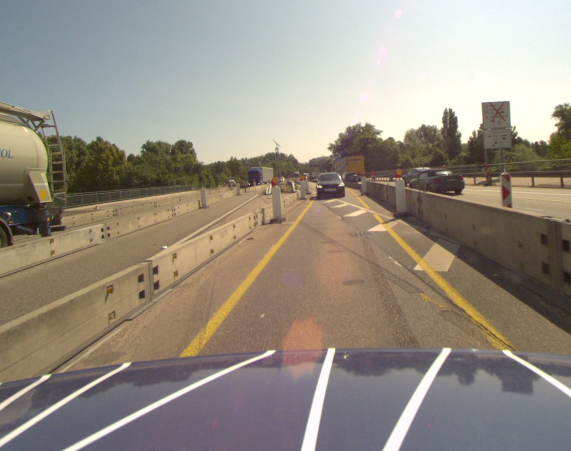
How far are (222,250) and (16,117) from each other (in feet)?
21.2

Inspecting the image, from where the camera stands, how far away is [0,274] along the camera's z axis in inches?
289

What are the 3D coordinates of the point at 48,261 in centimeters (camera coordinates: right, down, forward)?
(-509, 71, 852)

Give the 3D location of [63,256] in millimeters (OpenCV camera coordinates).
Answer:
(-5086, 650, 9072)

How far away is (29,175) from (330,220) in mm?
8525

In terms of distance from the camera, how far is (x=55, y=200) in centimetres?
1076

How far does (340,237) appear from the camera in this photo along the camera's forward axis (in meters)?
9.03

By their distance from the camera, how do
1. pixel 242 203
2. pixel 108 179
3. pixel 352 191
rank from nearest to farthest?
pixel 242 203
pixel 352 191
pixel 108 179

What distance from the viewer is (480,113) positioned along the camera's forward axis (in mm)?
25073

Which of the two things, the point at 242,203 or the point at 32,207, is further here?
the point at 242,203

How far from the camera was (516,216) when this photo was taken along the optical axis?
9856 mm

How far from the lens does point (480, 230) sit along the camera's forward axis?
17.2 feet

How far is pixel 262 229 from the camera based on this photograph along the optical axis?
11.2 meters

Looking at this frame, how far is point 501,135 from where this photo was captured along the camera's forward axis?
82.4 feet

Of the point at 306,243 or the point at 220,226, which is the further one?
the point at 220,226

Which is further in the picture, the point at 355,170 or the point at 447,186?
the point at 355,170

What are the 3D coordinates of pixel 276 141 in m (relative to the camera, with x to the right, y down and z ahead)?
(-0.83, -11.34, 45.02)

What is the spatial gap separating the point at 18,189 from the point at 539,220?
1364 cm

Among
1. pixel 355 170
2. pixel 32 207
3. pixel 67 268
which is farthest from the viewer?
pixel 355 170

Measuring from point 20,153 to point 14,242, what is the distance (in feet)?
7.04

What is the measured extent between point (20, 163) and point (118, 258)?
3.43 metres

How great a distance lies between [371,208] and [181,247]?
923 cm

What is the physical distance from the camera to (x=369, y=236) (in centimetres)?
909
